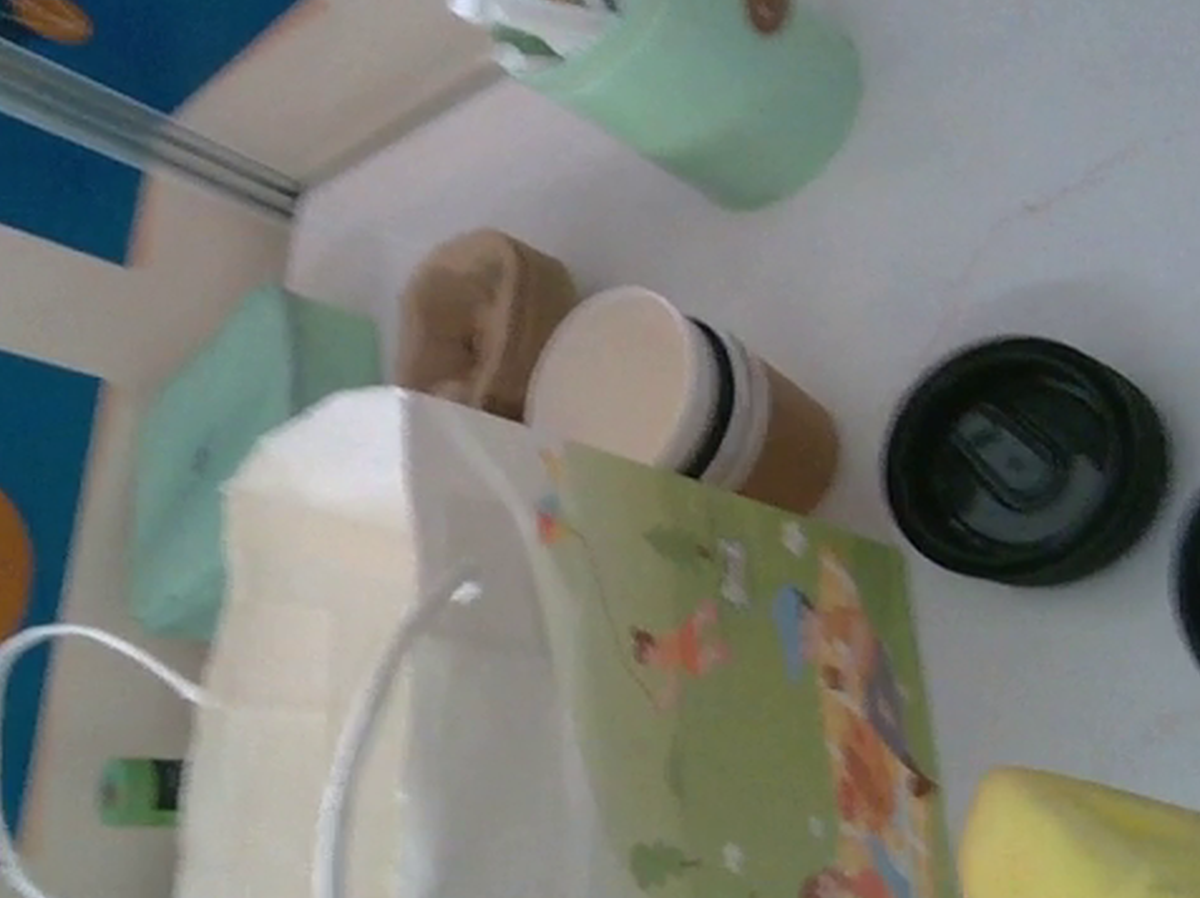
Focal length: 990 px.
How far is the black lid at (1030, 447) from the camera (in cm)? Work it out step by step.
Actual size ≈ 8.6 cm
Edges: (998, 579), (1057, 342)
Size in the image = √((1057 − 998)² + (579 − 342)²) = 244 px
Depth = focal length × actual size / size in the image = 990 × 8.6 / 244 = 34.9 cm
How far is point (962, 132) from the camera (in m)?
0.448
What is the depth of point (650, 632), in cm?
29.7
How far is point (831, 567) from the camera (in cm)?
38.2
